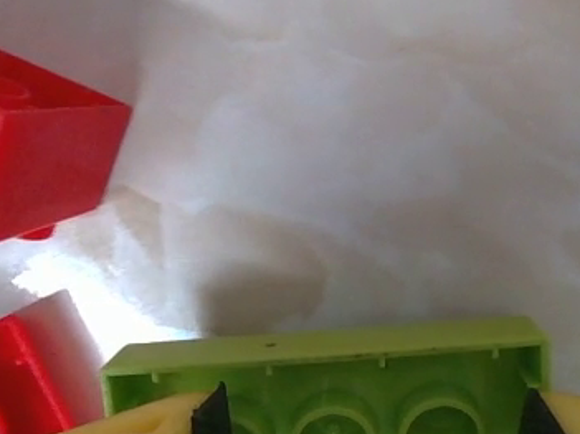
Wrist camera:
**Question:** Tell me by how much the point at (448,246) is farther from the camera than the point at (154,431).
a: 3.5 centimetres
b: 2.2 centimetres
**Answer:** b

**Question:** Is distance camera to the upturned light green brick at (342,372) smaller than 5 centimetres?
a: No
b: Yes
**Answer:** a

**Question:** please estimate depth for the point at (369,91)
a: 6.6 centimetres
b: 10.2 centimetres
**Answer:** b

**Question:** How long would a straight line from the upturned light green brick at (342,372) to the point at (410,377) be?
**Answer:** 1.0 centimetres

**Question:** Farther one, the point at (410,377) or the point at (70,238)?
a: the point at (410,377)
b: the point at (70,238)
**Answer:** b

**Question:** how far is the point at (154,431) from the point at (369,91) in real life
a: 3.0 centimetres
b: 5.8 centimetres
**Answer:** b

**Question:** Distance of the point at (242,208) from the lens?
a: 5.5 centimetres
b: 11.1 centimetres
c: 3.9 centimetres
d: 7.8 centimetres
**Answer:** b

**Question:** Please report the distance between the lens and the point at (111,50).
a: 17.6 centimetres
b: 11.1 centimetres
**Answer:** b

